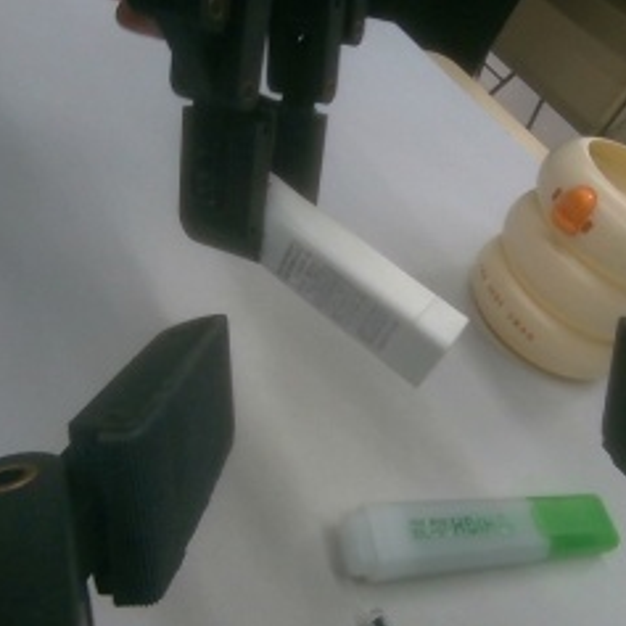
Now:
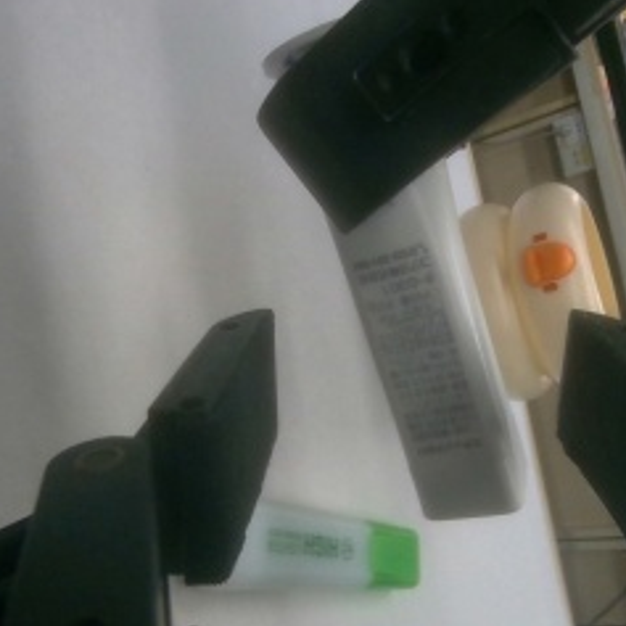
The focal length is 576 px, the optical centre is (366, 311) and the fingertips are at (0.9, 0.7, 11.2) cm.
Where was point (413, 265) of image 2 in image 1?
[297, 254]
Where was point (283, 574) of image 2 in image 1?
[440, 553]
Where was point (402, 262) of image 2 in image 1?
[292, 256]
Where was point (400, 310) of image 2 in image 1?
[311, 281]
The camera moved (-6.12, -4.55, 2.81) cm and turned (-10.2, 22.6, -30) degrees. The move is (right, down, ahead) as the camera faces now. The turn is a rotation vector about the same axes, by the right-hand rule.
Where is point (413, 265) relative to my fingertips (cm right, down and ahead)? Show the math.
In image 1: (297, 254)
Lens distortion: small
With the camera's turn undone = (297, 254) rotated by (10.2, -22.6, 30) degrees = (121, 40)
Parallax in x = 121 - 413 = -292 px
Pixels from centre = 121 - 366 = -245 px
Depth = (focal length * move right - pixels from centre * move ahead) / parallax = (576 * (-6.12) - (-245) * 2.81) / (-292) = (-3525.12 - (-688.45)) / (-292) = -2836.67 / (-292) = 9.7 cm
Right of the camera = (x - centre x) * depth / focal length = (413 - 366) * 9.7 / 576 = 0.8 cm
Down from the camera = (y - centre y) * depth / focal length = (265 - 311) * 9.7 / 576 = -0.8 cm
Offset = (right, down, depth) - fingertips = (0.8, -0.8, 9.7) - (0.9, 0.7, 11.2) = (-0.1, -1.5, -1.5) cm
Between the fingers? no
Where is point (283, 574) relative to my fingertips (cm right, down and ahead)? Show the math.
In image 1: (440, 553)
Lens distortion: small
With the camera's turn undone = (440, 553) rotated by (10.2, -22.6, 30) degrees = (112, 400)
Parallax in y = 400 - 574 = -174 px
Pixels from centre = 400 - 311 = 89 px
Depth = (focal length * move down - pixels from centre * move ahead) / parallax = (576 * (-4.55) - 89 * 2.81) / (-174) = (-2620.8 - 250.09) / (-174) = -2870.89 / (-174) = 16.5 cm
Right of the camera = (x - centre x) * depth / focal length = (283 - 366) * 16.5 / 576 = -2.4 cm
Down from the camera = (y - centre y) * depth / focal length = (574 - 311) * 16.5 / 576 = 7.5 cm
Offset = (right, down, depth) - fingertips = (-2.4, 7.5, 16.5) - (0.9, 0.7, 11.2) = (-3.3, 6.8, 5.3) cm
Between the fingers? no
